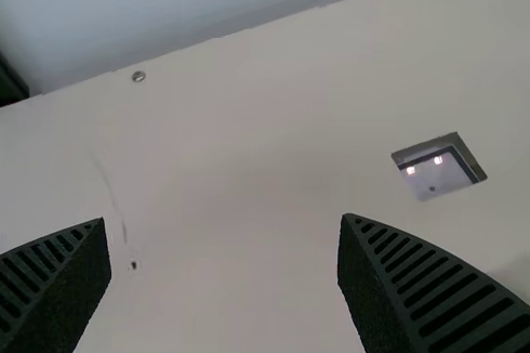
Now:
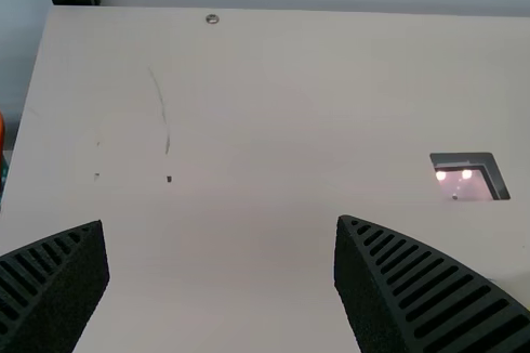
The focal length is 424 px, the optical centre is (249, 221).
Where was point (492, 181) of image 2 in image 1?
[465, 161]
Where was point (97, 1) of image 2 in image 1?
[26, 95]
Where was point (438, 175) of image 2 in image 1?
[407, 171]
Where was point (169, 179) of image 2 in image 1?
[134, 265]
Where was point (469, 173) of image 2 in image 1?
[440, 158]
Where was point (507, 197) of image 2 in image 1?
[485, 177]
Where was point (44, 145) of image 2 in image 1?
hidden
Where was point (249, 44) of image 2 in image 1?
[181, 91]
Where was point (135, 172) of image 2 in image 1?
hidden
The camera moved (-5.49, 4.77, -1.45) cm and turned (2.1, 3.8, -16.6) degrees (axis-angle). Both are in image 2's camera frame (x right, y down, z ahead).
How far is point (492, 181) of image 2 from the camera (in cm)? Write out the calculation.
In image 1: (465, 161)
Lens distortion: small
With the camera's turn undone = (465, 161) rotated by (-2.1, -3.8, 16.6) degrees = (436, 236)
Parallax in x = 436 − 492 = -56 px
Pixels from centre = 436 − 249 = 187 px
Depth = (focal length × move right − pixels from centre × move ahead) ÷ parallax = (424 × (-5.49) − 187 × (-1.45)) ÷ (-56) = (-2327.76 − (-271.15)) ÷ (-56) = -2056.61 ÷ (-56) = 36.7 cm
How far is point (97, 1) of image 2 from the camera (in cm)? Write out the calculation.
In image 1: (26, 95)
Lens distortion: small
With the camera's turn undone = (26, 95) rotated by (-2.1, -3.8, 16.6) degrees = (37, 44)
Parallax in x = 37 − 97 = -60 px
Pixels from centre = 37 − 249 = -212 px
Depth = (focal length × move right − pixels from centre × move ahead) ÷ parallax = (424 × (-5.49) − (-212) × (-1.45)) ÷ (-60) = (-2327.76 − 307.4) ÷ (-60) = -2635.16 ÷ (-60) = 43.9 cm
